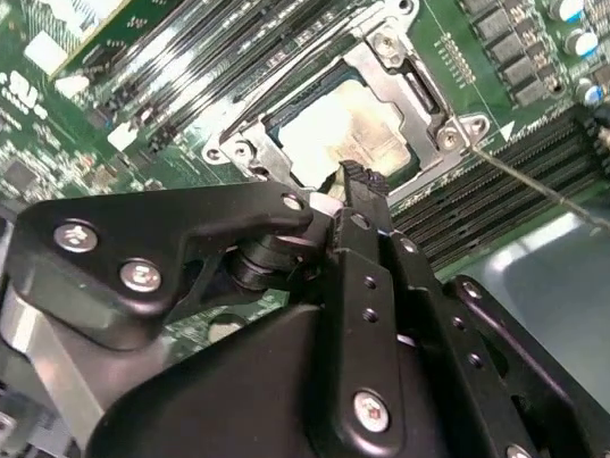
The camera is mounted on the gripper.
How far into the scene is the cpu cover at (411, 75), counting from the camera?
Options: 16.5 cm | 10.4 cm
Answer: 16.5 cm
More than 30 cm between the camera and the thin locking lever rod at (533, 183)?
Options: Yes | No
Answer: No
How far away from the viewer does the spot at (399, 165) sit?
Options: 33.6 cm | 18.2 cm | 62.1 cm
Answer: 18.2 cm
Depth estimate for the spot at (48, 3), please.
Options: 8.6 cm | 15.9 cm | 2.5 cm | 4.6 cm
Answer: 15.9 cm
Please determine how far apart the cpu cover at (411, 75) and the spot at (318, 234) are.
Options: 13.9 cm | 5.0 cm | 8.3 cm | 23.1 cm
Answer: 8.3 cm
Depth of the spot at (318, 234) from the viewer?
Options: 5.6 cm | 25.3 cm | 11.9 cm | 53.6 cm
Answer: 11.9 cm
